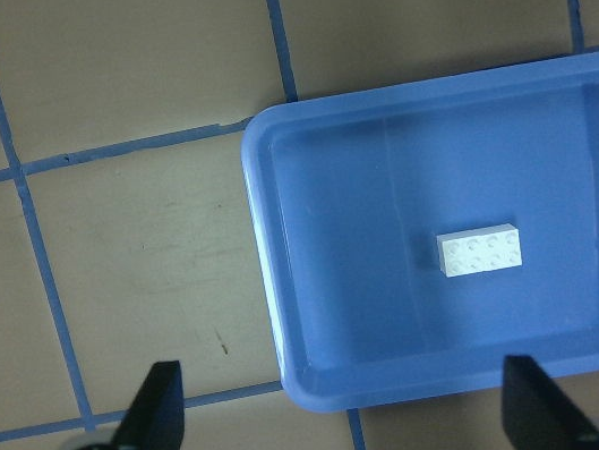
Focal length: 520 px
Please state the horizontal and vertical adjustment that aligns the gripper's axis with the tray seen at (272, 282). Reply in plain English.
Shift 0.036 m to the left and 0.059 m down.

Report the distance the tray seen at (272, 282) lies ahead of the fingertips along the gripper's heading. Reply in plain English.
About 0.274 m, forward only.

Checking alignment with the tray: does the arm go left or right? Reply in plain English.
I'd say left.

